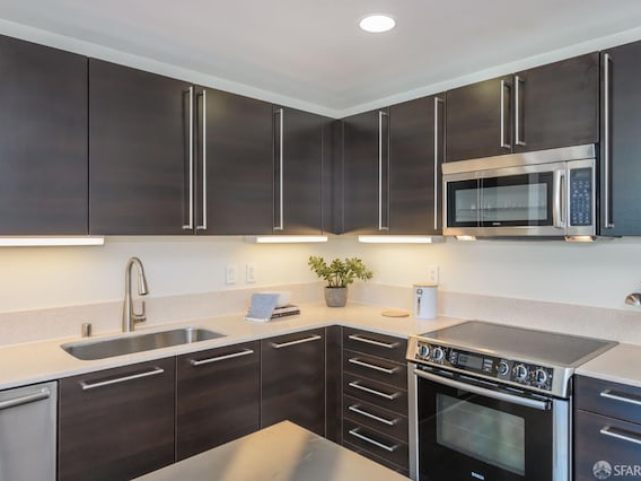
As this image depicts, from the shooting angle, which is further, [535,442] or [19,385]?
[535,442]

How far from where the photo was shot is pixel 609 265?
2.24 m

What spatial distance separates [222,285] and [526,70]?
6.70ft

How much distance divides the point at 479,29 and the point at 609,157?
2.64 feet

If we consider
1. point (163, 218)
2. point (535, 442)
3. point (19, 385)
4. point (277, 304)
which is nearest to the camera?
point (19, 385)

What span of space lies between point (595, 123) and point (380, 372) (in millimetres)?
1547

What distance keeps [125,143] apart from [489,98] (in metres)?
1.78

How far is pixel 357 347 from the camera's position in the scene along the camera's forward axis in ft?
8.42

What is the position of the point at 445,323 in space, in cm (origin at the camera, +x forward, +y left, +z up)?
(262, -71, -48)

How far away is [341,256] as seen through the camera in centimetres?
356

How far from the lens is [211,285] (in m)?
2.78

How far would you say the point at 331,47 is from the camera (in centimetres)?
228

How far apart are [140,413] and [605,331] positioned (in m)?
2.19

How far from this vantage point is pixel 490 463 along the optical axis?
201 centimetres

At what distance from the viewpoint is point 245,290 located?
116 inches

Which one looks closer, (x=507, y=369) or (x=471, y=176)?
(x=507, y=369)

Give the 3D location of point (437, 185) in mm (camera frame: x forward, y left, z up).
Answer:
(2515, -642, 302)

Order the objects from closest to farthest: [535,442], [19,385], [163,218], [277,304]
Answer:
[19,385] < [535,442] < [163,218] < [277,304]

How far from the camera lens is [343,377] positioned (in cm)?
264

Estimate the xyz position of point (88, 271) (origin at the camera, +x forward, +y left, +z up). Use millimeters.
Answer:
(2292, 1191, -159)

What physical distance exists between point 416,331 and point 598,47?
1624 mm

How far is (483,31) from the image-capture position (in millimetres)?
2114

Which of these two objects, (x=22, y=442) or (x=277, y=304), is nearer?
(x=22, y=442)
